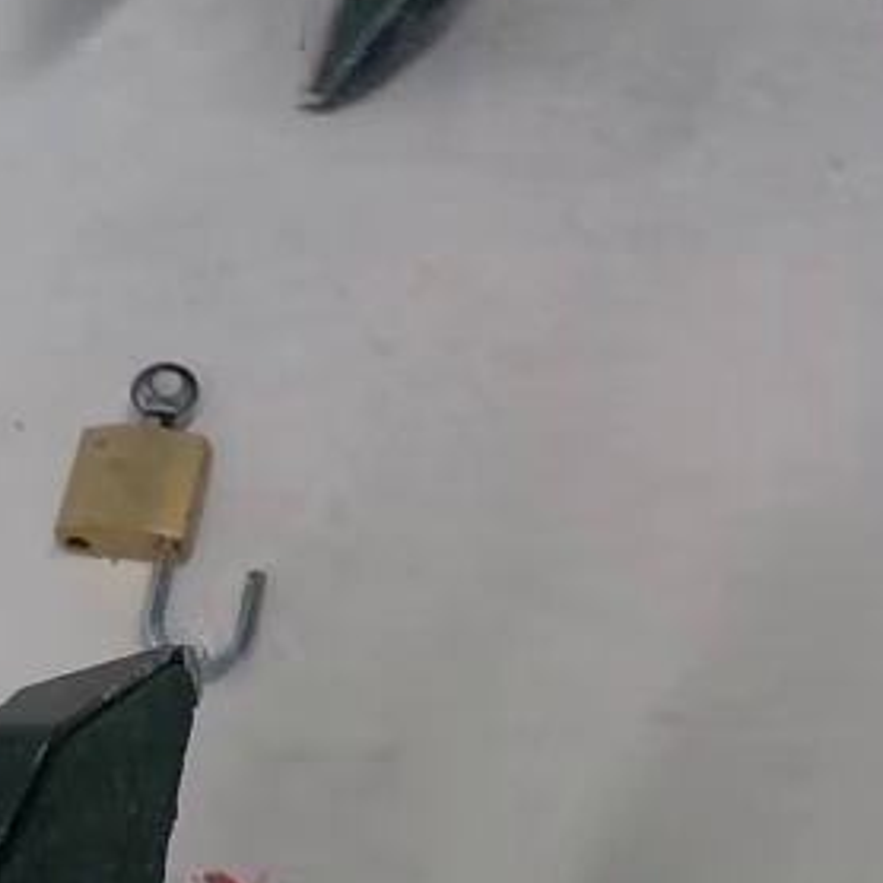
[request] The brass padlock width? Give it in inches.
[reply] 0.9 inches
[request] What's the camera's distance to the brass padlock? Give it in inches.
[reply] 8.6 inches
